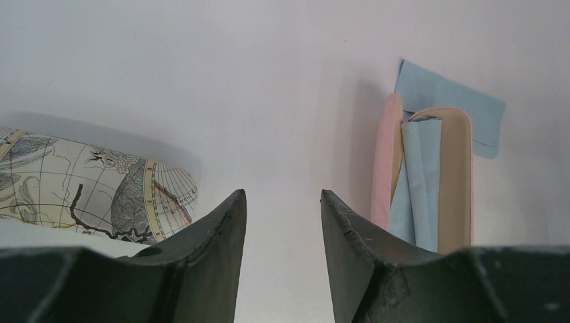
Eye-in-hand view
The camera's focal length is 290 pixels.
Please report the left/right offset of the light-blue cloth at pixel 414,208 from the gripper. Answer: Right: 0.119 metres
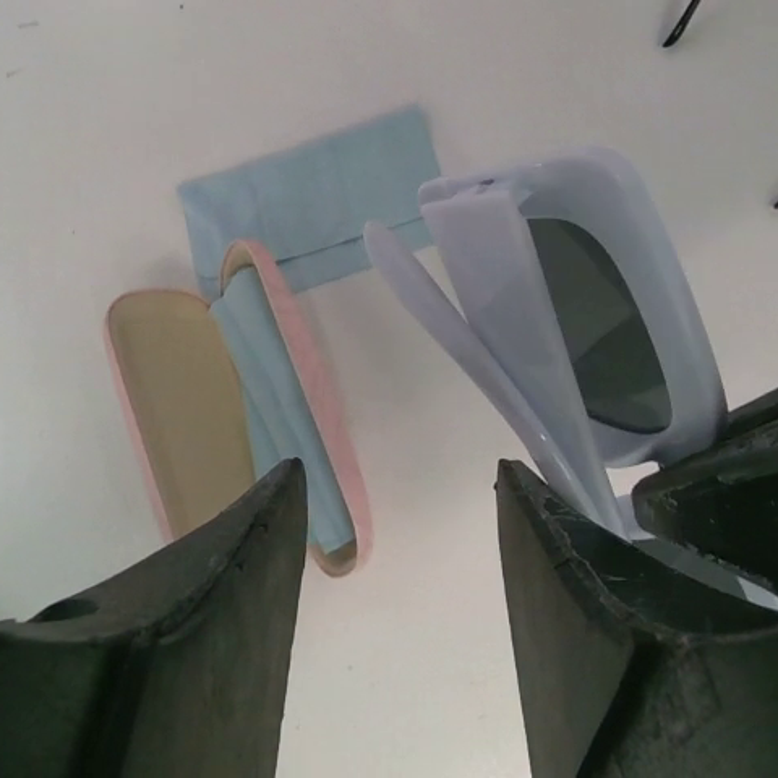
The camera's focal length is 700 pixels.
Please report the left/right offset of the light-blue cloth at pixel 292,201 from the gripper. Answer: Left: 0.058 metres
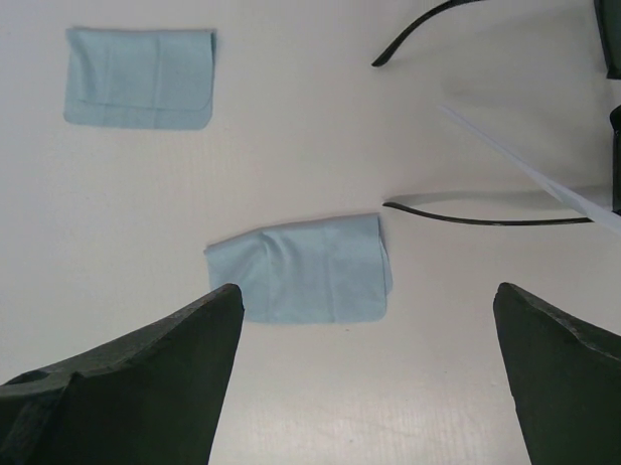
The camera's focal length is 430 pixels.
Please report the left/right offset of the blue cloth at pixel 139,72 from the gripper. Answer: Left: 0.181 metres
